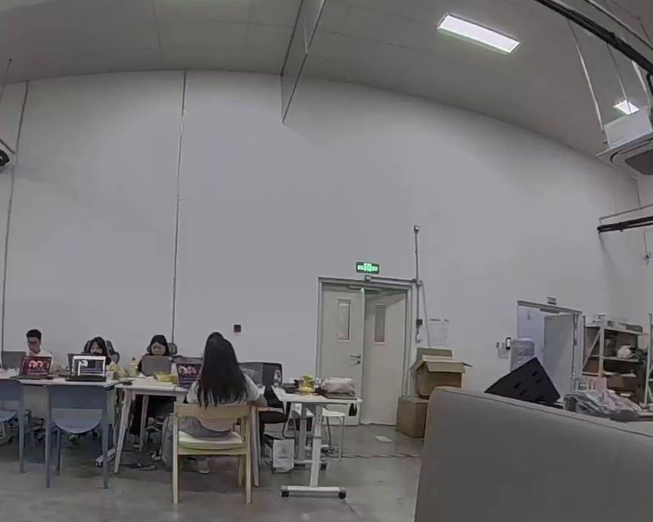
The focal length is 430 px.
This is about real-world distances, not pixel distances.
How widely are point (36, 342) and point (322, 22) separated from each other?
582.5 centimetres

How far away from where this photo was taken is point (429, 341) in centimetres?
675.0

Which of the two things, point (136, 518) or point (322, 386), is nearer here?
point (136, 518)

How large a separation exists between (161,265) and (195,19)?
3.625m

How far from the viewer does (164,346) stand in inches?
176.50

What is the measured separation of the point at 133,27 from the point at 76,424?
545.8 cm

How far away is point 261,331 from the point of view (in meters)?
5.999

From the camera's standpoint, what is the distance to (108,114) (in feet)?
19.817

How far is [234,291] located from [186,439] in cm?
345.3

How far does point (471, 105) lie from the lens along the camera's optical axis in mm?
7635

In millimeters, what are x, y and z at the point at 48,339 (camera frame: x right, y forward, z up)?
(-3900, 5077, -972)

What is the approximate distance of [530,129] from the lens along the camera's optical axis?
8190mm

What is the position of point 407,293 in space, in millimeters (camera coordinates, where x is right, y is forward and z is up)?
(1289, 6834, -465)

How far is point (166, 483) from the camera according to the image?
2.859 meters

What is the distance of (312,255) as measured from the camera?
253.86 inches

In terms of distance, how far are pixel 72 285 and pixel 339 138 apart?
473.6 centimetres

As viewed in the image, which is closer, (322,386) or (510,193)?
(322,386)

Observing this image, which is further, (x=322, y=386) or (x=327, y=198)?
(x=327, y=198)

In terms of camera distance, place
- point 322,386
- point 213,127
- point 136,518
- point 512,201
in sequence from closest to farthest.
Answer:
point 136,518, point 322,386, point 213,127, point 512,201

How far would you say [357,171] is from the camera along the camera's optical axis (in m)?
6.940

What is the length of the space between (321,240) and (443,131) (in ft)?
10.486

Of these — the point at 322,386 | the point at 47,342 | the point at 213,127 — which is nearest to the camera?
the point at 322,386

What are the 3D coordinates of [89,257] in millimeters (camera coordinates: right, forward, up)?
(-3330, 5505, 183)
